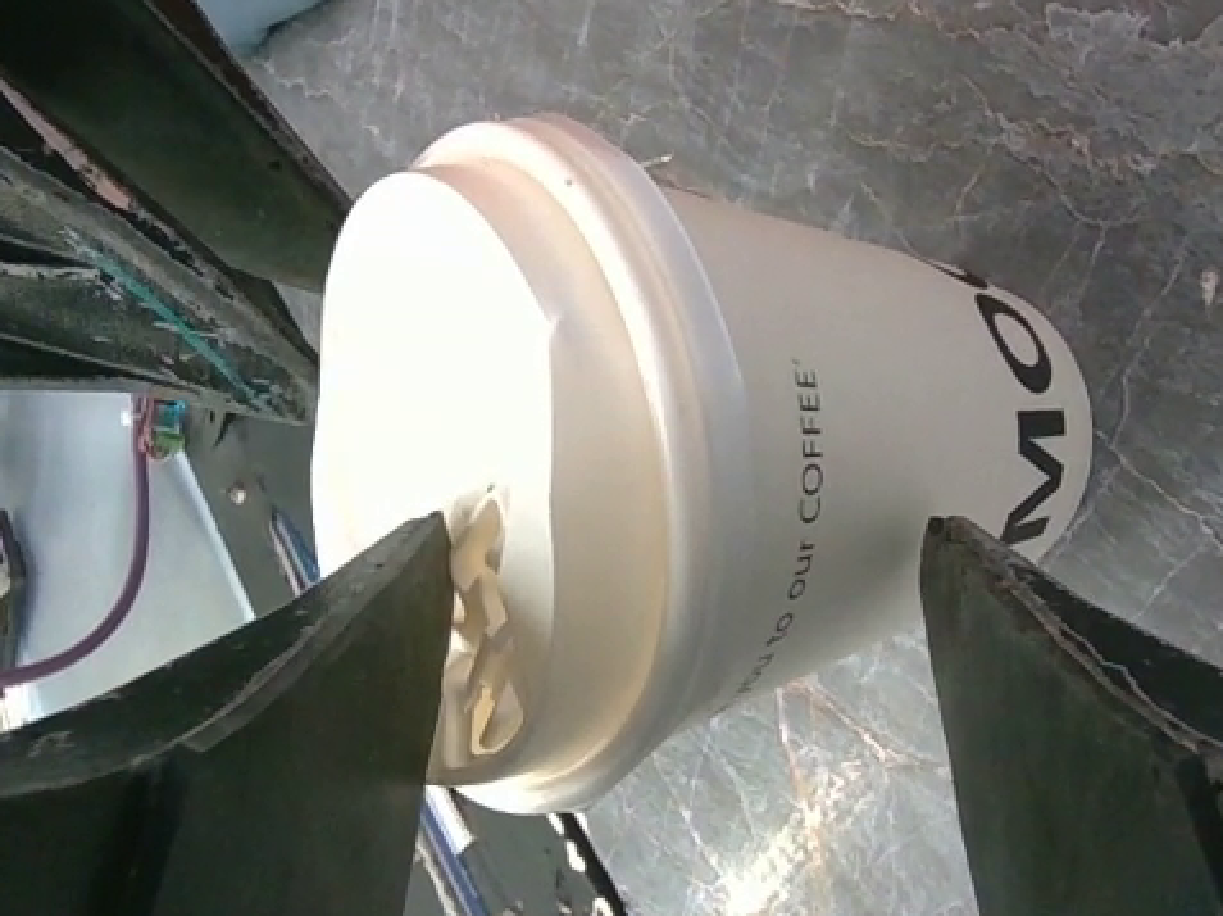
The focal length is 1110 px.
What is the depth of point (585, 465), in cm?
11.3
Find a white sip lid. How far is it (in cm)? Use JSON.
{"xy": [493, 422], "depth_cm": 12.6}
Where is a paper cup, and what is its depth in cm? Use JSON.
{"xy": [688, 396], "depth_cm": 11.5}
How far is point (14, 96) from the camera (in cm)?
13.8
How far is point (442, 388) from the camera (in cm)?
13.5
